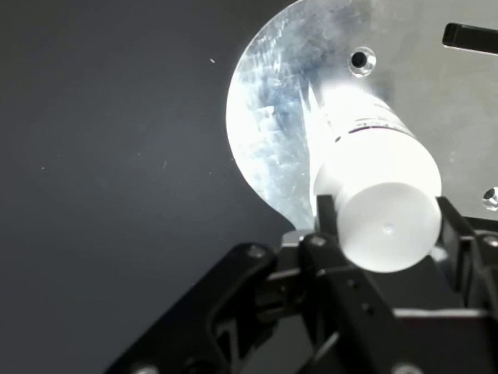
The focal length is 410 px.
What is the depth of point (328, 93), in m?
0.23
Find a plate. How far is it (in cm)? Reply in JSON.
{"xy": [424, 111], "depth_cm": 23.6}
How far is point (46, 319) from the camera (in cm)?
30.6
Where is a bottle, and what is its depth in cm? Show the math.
Position in the image: (379, 150)
Edges: (317, 171), (441, 193)
Apparent span = √((441 - 317)² + (193 - 171)²) = 126 px
Actual span ≈ 5.1 cm
Depth = focal length × actual span / apparent span = 410 × 5.1 / 126 = 16.6 cm
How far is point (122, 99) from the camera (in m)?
0.25
